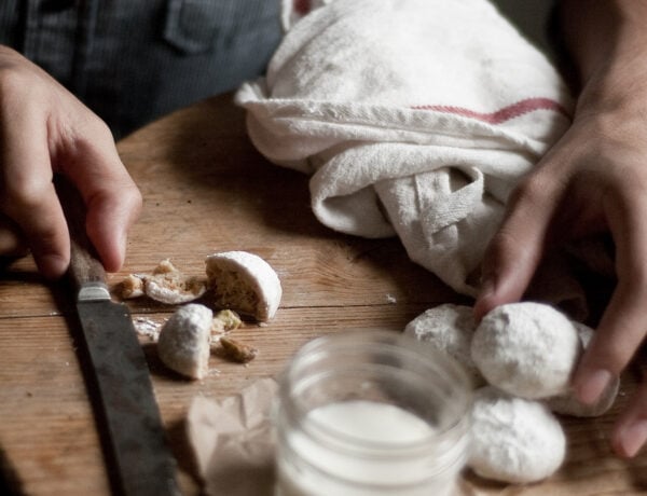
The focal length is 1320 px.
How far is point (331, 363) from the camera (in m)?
0.492
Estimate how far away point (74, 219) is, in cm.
59.7
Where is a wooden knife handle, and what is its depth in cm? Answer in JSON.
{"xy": [79, 236], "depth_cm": 58.8}
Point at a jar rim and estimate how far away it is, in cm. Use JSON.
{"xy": [379, 343], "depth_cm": 49.2}
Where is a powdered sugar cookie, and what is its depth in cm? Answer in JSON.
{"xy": [526, 349], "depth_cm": 50.0}
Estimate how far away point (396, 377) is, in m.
0.493
